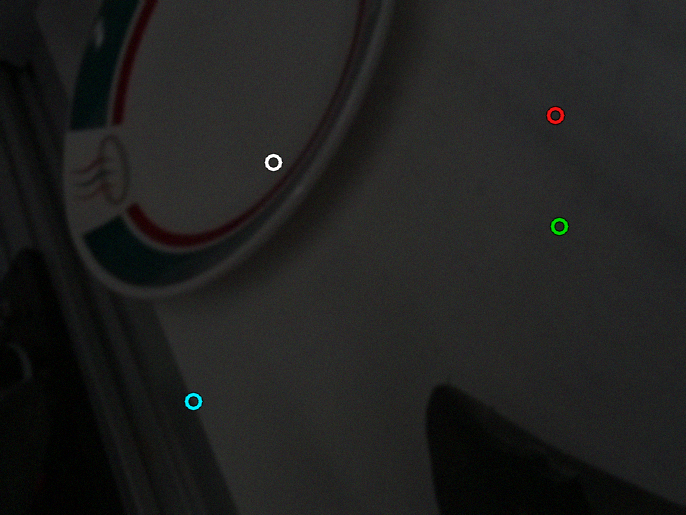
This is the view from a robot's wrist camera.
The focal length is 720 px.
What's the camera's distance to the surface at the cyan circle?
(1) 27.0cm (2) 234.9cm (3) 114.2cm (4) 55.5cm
1
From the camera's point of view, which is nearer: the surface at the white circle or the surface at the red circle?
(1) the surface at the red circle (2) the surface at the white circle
1
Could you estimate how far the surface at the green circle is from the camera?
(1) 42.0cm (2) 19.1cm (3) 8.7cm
2
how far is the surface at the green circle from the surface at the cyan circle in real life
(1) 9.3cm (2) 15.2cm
2
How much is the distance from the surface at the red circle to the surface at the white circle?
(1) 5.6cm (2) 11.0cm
2
